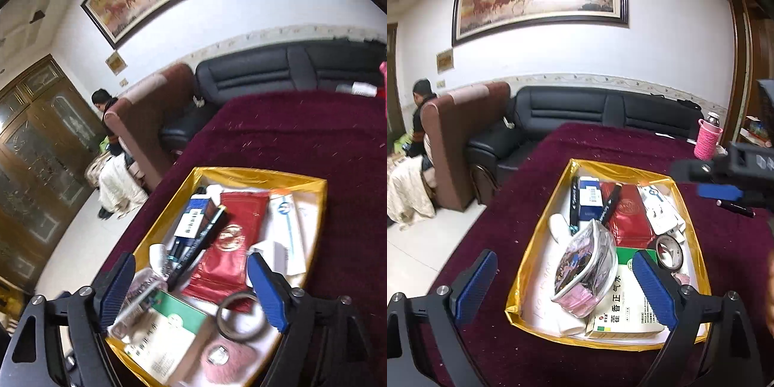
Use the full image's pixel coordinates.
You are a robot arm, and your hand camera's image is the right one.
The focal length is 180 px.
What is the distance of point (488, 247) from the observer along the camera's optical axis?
23.3 centimetres

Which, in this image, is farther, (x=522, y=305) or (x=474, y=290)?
(x=522, y=305)

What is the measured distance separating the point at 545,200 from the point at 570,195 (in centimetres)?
4.9

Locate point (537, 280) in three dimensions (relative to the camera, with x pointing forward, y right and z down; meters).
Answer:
(0.201, -0.050, 0.107)

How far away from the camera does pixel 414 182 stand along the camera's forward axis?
104.6 centimetres

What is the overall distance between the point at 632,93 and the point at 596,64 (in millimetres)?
437

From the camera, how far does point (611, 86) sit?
152.6 centimetres

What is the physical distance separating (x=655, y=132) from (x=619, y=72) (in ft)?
2.203

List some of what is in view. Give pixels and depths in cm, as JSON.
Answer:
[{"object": "pouch", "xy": [586, 269], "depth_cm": 12.6}, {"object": "gold tray", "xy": [536, 253], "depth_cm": 21.7}]

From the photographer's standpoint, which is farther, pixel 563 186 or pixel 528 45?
pixel 528 45

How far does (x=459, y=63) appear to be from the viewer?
4.493 feet

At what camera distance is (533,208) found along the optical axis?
1.018 feet

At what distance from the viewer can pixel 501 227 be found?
26.7 centimetres

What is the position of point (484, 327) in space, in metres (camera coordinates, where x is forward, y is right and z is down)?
(0.143, -0.104, 0.150)

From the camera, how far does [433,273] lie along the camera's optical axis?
2.735 feet

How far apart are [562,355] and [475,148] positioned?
4.395 ft

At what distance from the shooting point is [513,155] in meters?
1.278

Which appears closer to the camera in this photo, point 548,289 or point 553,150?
point 548,289
